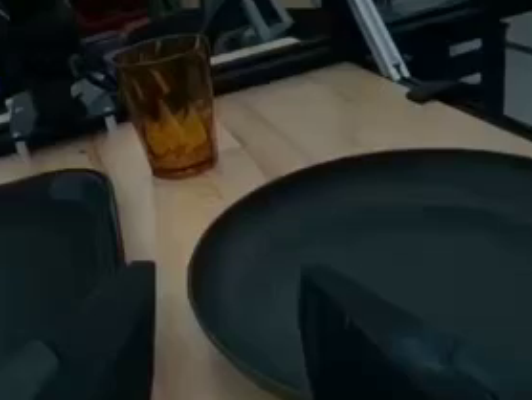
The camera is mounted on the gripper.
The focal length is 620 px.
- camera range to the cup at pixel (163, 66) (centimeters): 50.4
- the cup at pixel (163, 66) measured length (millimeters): 122
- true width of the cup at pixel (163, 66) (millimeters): 71
